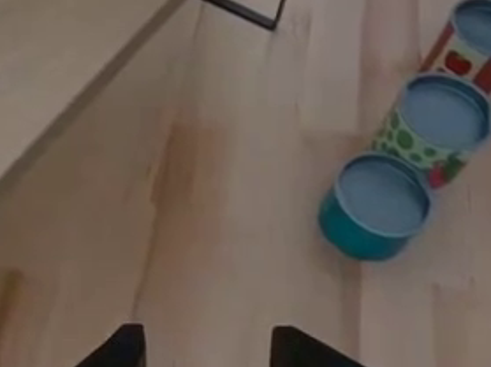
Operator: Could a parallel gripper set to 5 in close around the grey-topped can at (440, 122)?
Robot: yes
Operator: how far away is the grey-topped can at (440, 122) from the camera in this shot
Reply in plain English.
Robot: The depth of the grey-topped can at (440, 122) is 0.361 m.
